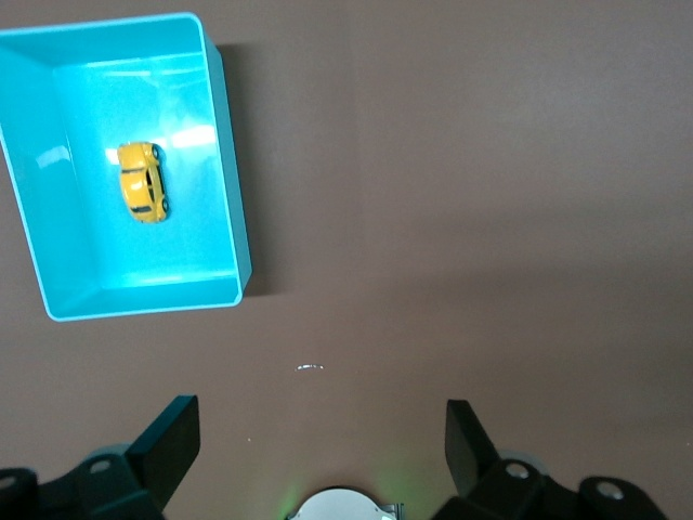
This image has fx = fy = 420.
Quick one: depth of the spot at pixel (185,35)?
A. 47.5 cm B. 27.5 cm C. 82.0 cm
A. 47.5 cm
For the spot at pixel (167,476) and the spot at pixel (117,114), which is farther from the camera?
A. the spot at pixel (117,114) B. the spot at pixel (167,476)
A. the spot at pixel (117,114)
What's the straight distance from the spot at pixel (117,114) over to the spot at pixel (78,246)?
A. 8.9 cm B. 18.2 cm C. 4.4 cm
B. 18.2 cm
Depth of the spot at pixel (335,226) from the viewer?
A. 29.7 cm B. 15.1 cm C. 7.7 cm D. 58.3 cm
D. 58.3 cm
